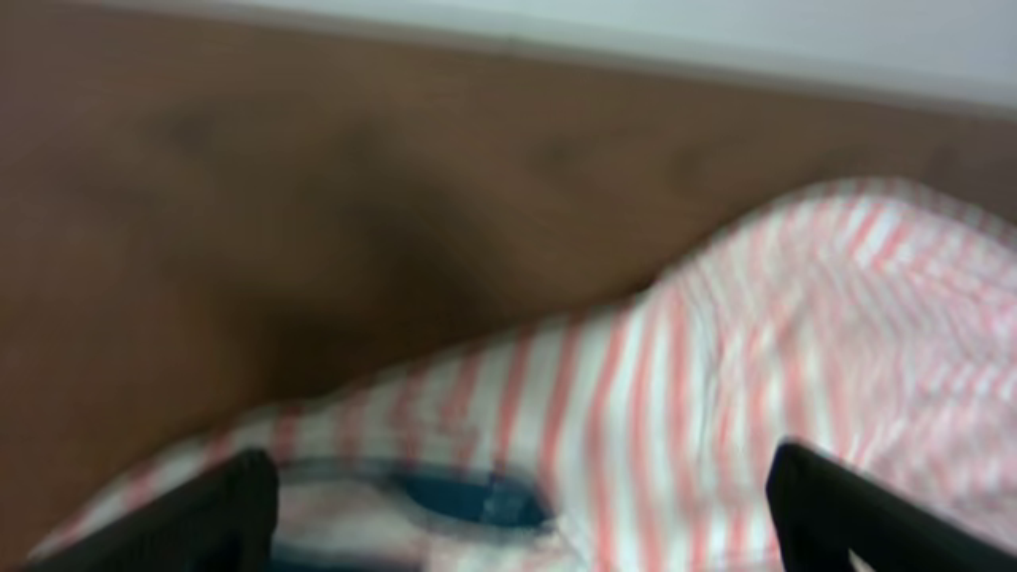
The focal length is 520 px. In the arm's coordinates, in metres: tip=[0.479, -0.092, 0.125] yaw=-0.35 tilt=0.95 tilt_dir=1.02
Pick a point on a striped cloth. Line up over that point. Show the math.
Striped cloth: at (823, 332)
Spot straight below the gripper: (422, 511)
Offset right in the image ≈ 0.229 m
Offset up in the image ≈ 0.103 m
Image right, in the arm's axes = (cos(yaw), sin(yaw)) = (cos(-0.35), sin(-0.35)) = (0.939, -0.343)
Image up, in the arm's axes = (-sin(yaw), cos(yaw)) = (0.343, 0.939)
Move = offset right · image right + offset up · image up = 0.229 · (0.939, -0.343) + 0.103 · (0.343, 0.939) = (0.250, 0.018) m
New position = tip + move = (0.479, -0.092) + (0.250, 0.018) = (0.729, -0.074) m
Distance to move = √(0.250² + 0.018²) = 0.251 m
Lined up to begin with (within 0.02 m)? 0.251 ≥ 0.02, so no
